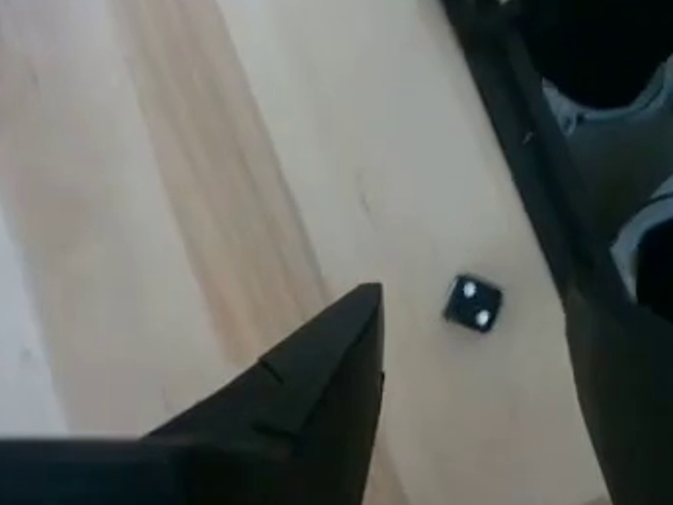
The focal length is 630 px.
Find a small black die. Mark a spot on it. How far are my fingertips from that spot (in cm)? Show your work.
Where the fingertips would meet: at (481, 305), depth ≈ 11.0 cm
Small black die: at (476, 297), depth ≈ 17.7 cm
Forward = object depth - fingertip depth = 17.7 - 11.0 = 6.7 cm
Right of the fingertips ≈ 0.5 cm
Down from the fingertips ≈ 0.9 cm
Straight-line distance = √(forward² + right² + down²) = √(6.7² + 0.5² + 0.9²) = 6.8 cm
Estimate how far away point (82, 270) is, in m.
0.171
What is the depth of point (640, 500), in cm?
8.0
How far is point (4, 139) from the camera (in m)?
0.174
